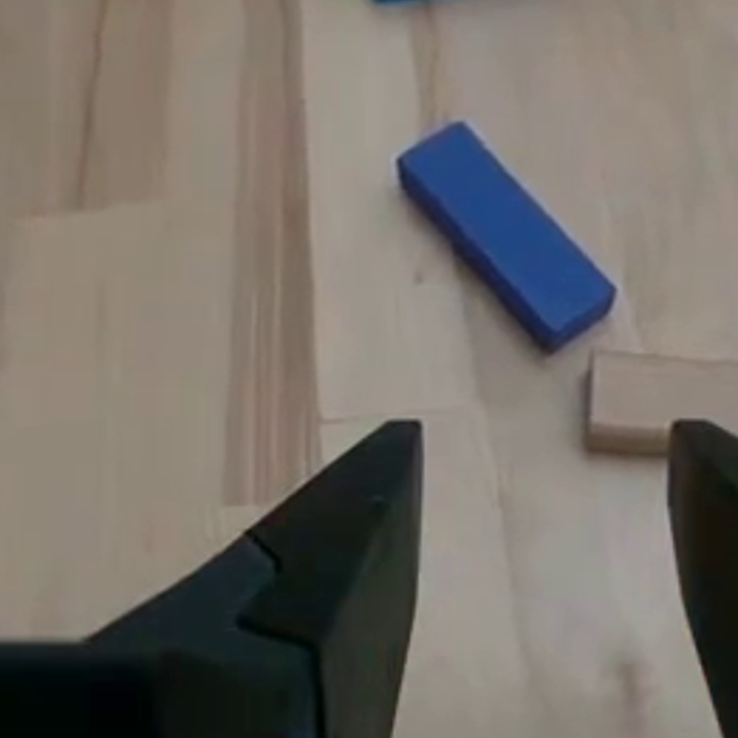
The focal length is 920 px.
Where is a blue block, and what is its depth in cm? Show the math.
Position in the image: (555, 292)
Edge pixels: (421, 143), (586, 326)
Span in the image = sqrt((586 - 421)^2 + (326 - 143)^2) = 246 px
Physical span ≈ 7.6 cm
Depth = focal length * physical span / span in the image = 920 * 7.6 / 246 = 28.4 cm
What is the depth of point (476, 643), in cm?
23.2
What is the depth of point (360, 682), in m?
0.072
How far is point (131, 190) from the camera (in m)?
0.296
